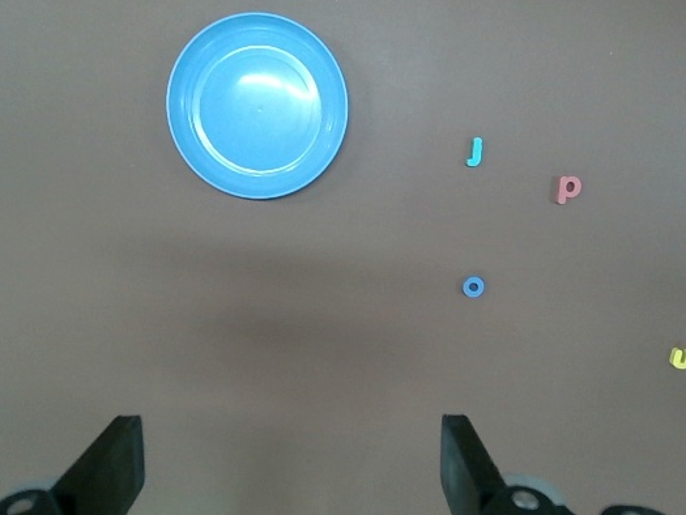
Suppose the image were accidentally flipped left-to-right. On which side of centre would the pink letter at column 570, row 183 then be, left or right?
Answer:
left
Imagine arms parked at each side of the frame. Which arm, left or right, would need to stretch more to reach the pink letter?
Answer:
left
